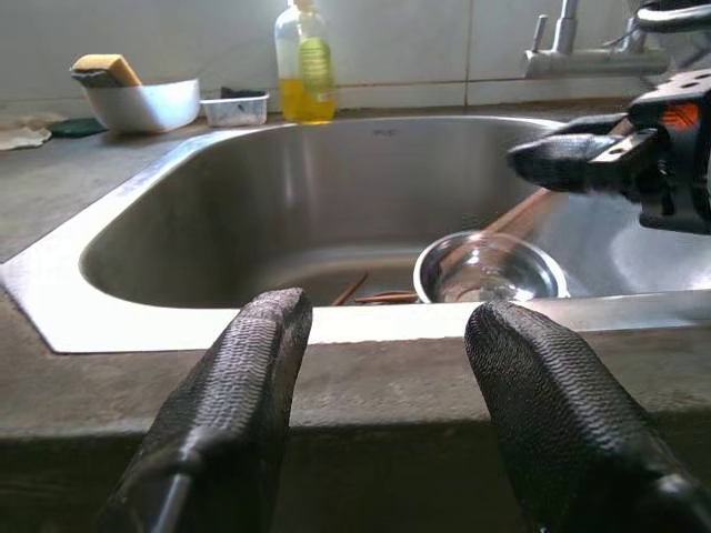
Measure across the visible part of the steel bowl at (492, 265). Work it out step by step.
Real size ≈ 15.6 cm
Edge pixels: (414, 268), (556, 264)
Size in the image = sqrt((556 - 414)^2 + (268 - 264)^2) = 142 px
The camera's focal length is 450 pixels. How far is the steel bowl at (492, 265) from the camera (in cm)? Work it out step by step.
Distance from the camera = focal length * real size / size in the image = 450 * 15.6 / 142 = 49.4 cm
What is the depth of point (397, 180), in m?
0.61
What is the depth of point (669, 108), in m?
0.18
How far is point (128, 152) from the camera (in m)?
0.46
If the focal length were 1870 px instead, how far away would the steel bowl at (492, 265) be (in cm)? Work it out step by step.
Distance from the camera = focal length * real size / size in the image = 1870 * 15.6 / 142 = 205.4 cm
